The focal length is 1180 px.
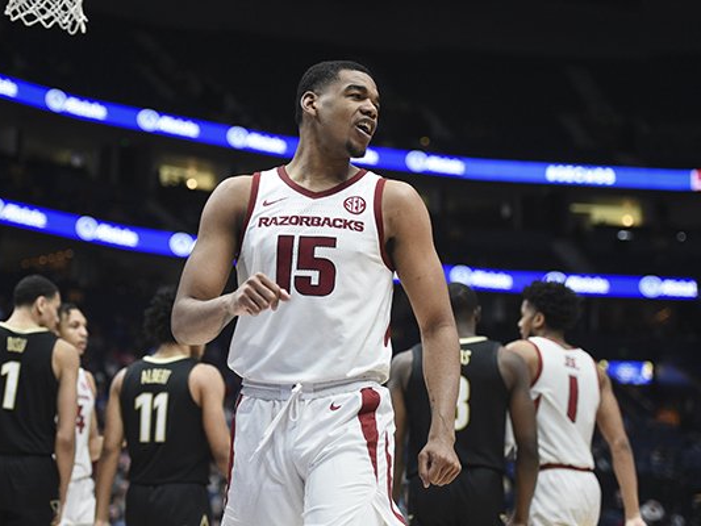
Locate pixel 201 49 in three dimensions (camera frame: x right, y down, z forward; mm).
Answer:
(-4104, -5901, 32619)

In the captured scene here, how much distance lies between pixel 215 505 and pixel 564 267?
18057 mm

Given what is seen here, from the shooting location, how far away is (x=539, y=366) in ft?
21.7

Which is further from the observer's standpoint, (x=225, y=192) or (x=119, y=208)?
(x=119, y=208)

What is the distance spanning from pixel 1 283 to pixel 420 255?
19720mm

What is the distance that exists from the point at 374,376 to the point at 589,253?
28.8 meters

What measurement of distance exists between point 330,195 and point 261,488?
3.21 feet

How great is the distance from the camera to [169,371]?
6475 mm

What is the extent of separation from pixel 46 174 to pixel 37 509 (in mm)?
21142

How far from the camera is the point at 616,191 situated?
110ft

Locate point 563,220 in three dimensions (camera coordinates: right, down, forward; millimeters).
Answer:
(6001, -1204, 33371)

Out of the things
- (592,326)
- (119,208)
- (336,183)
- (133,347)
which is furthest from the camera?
(592,326)

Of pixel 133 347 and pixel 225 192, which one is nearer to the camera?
pixel 225 192

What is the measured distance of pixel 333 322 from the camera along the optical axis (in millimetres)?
3757

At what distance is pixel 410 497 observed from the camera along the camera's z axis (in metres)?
6.28

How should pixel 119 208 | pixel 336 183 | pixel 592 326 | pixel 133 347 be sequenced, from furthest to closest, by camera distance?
pixel 592 326 → pixel 119 208 → pixel 133 347 → pixel 336 183

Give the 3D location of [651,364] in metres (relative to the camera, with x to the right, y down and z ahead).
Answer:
(7.53, 2.55, 29.65)

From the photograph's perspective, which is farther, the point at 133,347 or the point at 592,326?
the point at 592,326

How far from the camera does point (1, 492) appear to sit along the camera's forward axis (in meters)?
6.34

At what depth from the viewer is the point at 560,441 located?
6589 millimetres

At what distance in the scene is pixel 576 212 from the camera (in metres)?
35.2

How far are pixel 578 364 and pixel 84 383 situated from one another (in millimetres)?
3531

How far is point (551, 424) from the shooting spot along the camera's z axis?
21.7ft
